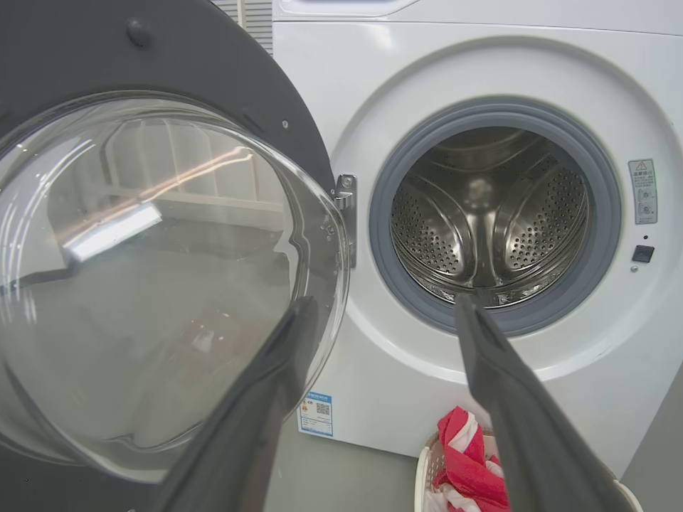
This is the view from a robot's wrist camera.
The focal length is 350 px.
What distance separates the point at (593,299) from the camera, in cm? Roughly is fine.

45 centimetres

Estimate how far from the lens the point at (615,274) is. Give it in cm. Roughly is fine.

43 centimetres

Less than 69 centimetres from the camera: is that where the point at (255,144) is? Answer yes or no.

Yes

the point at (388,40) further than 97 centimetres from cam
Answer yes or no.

No

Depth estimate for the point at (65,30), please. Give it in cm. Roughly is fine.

22 centimetres

